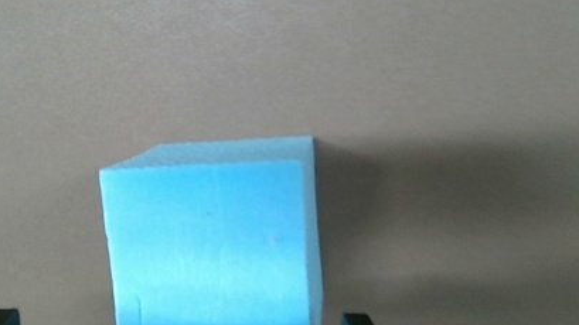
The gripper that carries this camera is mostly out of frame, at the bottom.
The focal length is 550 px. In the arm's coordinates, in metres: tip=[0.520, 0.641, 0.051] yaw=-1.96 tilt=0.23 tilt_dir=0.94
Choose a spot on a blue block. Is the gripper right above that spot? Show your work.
Blue block: at (213, 255)
Going straight down, the gripper lands at: (185, 324)
Gap right in the image ≈ 0.011 m
Gap up in the image ≈ 0.025 m
Image right, in the arm's axes = (cos(yaw), sin(yaw)) = (cos(-1.96), sin(-1.96)) = (-0.379, -0.925)
Image up, in the arm's axes = (-sin(yaw), cos(yaw)) = (0.925, -0.379)
Move = gap right * image right + gap up * image up = 0.011 * (-0.379, -0.925) + 0.025 * (0.925, -0.379) = (0.019, -0.020) m
New position = tip + move = (0.520, 0.641) + (0.019, -0.020) = (0.539, 0.621) m
Distance to move = sqrt(0.019^2 + (-0.020)^2) = 0.028 m
Lined up (within 0.02 m)? 0.028 >= 0.02, so no
